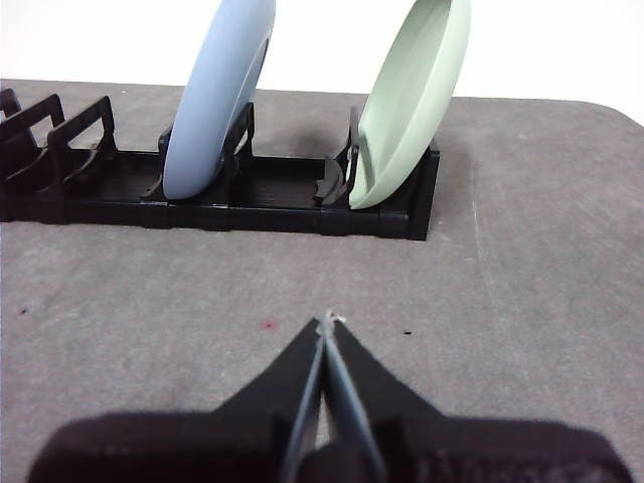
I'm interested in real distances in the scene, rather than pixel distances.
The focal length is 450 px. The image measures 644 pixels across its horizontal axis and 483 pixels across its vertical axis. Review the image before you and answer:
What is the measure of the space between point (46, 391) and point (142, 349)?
0.170 ft

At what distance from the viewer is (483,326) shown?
0.303 meters

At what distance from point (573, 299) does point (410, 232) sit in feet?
0.424

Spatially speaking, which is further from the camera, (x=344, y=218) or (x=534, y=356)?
(x=344, y=218)

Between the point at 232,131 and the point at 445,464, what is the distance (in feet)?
1.102

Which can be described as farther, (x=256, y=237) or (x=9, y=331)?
(x=256, y=237)

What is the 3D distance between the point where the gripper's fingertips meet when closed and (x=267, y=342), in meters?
0.160

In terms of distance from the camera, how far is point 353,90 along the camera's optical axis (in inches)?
28.34

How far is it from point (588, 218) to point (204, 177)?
345mm

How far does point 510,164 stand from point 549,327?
0.264 meters

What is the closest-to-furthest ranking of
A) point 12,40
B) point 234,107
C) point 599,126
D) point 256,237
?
1. point 234,107
2. point 256,237
3. point 599,126
4. point 12,40

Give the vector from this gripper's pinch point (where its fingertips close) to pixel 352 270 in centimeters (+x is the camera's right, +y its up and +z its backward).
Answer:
(1.8, 0.3, -21.4)

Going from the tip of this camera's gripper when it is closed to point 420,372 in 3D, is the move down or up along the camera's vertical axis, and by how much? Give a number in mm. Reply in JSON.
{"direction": "down", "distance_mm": 53}

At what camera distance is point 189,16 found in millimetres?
664

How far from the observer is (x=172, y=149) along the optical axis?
311 mm

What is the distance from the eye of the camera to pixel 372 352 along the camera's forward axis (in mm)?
280

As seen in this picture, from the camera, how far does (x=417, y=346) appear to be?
0.286m

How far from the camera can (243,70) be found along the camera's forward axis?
0.307 meters

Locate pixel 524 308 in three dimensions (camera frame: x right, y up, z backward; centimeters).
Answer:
(13.6, -4.8, -31.9)

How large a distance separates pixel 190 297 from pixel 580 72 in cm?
67.7

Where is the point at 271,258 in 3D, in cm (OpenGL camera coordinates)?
(-4.6, -1.4, -35.6)

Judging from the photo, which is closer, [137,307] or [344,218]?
[137,307]

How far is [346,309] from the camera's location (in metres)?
0.311

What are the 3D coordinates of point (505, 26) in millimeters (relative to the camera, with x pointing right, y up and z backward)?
(255, 310, -662)

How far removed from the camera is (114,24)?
67.4cm

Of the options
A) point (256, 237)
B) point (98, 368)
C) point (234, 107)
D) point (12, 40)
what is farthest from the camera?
point (12, 40)

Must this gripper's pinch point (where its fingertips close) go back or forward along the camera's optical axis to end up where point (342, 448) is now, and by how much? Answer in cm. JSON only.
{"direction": "back", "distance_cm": 5.1}
